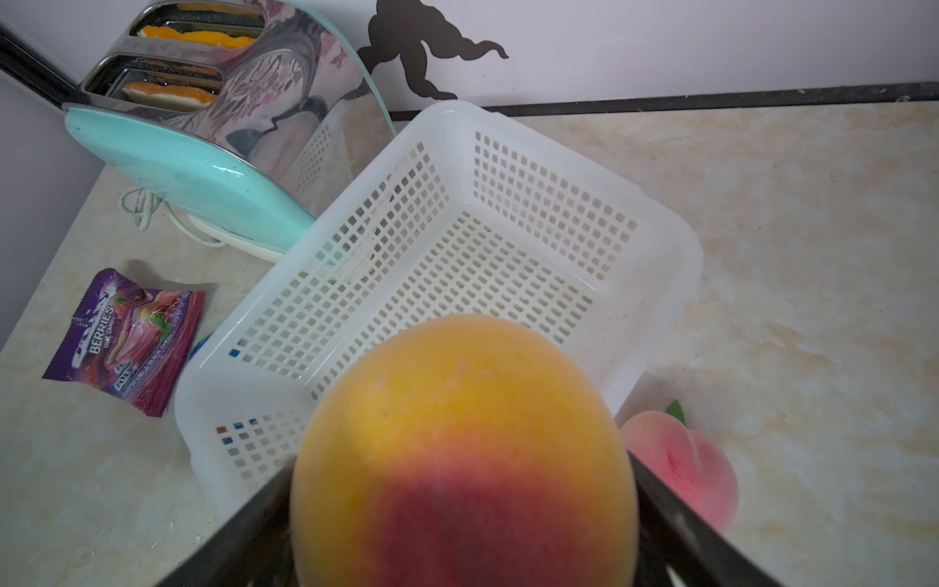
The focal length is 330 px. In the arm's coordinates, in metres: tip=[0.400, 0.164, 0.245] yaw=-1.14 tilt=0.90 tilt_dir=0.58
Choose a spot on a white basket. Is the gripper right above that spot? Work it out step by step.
White basket: pixel (676, 255)
Spot straight below the gripper: (506, 451)
Offset right in the image ≈ 0.132 m
Offset up in the image ≈ 0.121 m
Image right, in the arm's axes = (cos(yaw), sin(yaw)) = (cos(-1.14), sin(-1.14)) = (0.418, -0.909)
Image up, in the arm's axes = (-sin(yaw), cos(yaw)) = (0.909, 0.418)
Move = offset right * image right + offset up * image up = 0.132 * (0.418, -0.909) + 0.121 * (0.909, 0.418) = (0.165, -0.069) m
New position = tip + move = (0.400, 0.164) + (0.165, -0.069) = (0.565, 0.095) m
Distance to move = sqrt(0.165^2 + (-0.069)^2) = 0.179 m
Lined up (within 0.02 m)? 0.179 >= 0.02, so no
